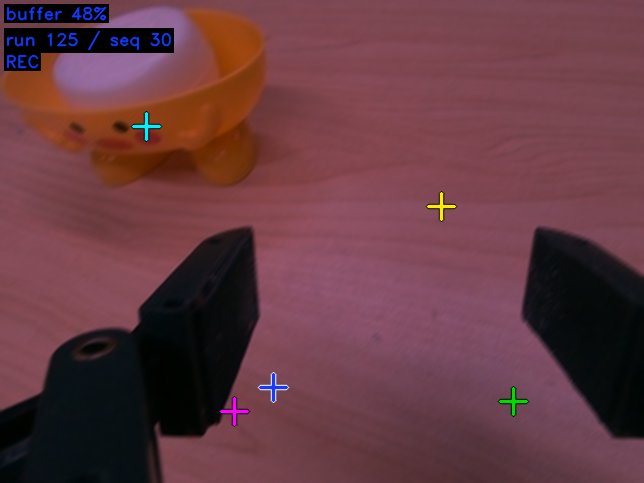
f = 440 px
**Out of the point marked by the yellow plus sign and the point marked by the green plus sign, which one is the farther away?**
The point marked by the yellow plus sign

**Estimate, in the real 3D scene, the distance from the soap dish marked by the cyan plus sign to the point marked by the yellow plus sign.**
Around 12.6cm

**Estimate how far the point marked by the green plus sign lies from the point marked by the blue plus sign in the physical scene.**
Around 8.1cm

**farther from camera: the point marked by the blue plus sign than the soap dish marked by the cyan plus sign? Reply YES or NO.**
NO

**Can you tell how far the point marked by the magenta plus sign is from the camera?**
Around 15.4cm

